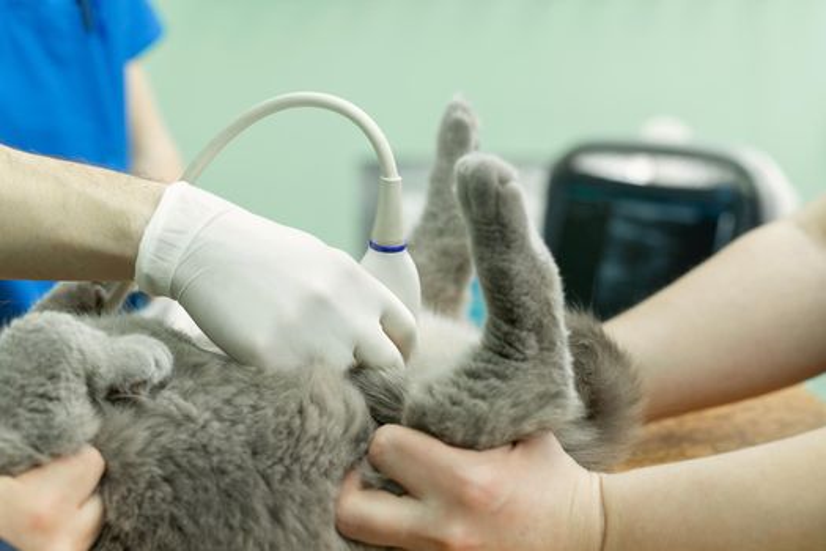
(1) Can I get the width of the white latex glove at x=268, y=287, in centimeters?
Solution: The estimated width of the white latex glove at x=268, y=287 is 8.4 cm.
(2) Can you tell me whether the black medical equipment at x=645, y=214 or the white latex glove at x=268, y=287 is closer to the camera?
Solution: Between the black medical equipment at x=645, y=214 and the white latex glove at x=268, y=287, the one more in the foreground is the white latex glove.
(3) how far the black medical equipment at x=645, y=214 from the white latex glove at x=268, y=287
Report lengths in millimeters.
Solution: The Euclidean distance from the black medical equipment at x=645, y=214 to the white latex glove at x=268, y=287 measures 653 mm.
